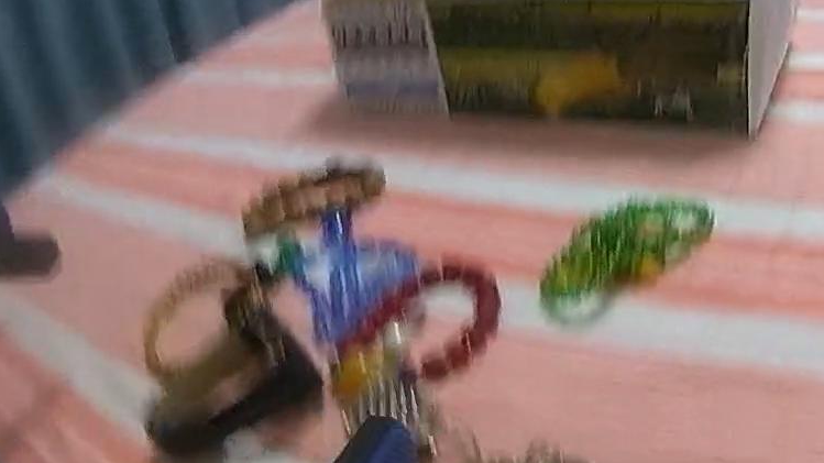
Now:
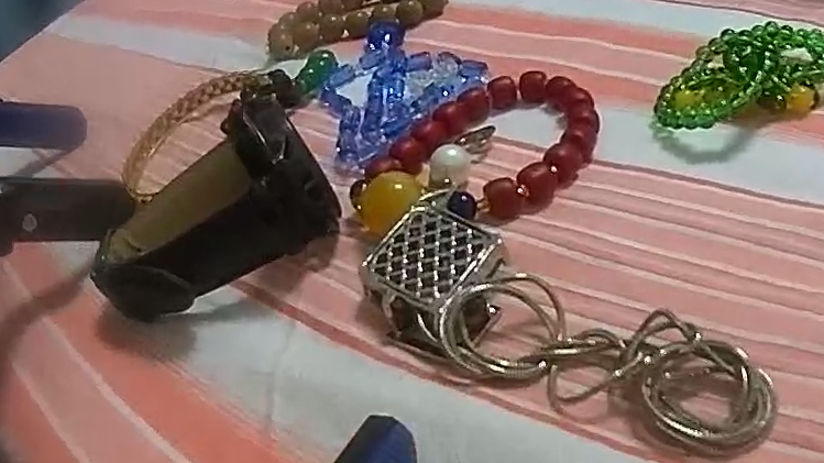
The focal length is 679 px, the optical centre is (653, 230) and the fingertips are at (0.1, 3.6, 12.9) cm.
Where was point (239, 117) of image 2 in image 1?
[234, 302]
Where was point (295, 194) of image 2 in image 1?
[287, 362]
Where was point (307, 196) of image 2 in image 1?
[296, 364]
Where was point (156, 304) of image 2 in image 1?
[193, 444]
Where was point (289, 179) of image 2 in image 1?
[281, 351]
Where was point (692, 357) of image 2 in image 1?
out of view
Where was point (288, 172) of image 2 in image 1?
[280, 346]
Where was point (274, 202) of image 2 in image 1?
[272, 369]
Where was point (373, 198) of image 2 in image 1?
[345, 372]
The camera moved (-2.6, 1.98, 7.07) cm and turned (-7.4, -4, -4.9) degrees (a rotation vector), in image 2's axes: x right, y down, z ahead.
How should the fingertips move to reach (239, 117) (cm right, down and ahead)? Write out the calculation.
Same point in image 1: (234, 302)
Lens distortion: too large to triangulate
Estimated depth ≈ 14.6 cm
Right of the camera ≈ -10.4 cm
Down from the camera ≈ -2.8 cm
Offset = (right, down, depth) − fingertips = (-10.4, -2.8, 14.6) − (0.1, 3.6, 12.9) = (-10.5, -6.4, 1.7) cm
Between the fingers? no
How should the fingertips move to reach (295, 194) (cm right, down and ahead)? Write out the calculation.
Same point in image 1: (287, 362)
Lens distortion: too large to triangulate
Estimated depth ≈ 14.0 cm
Right of the camera ≈ -8.2 cm
Down from the camera ≈ -0.8 cm
Offset = (right, down, depth) − fingertips = (-8.2, -0.8, 14.0) − (0.1, 3.6, 12.9) = (-8.3, -4.4, 1.1) cm
Between the fingers? no
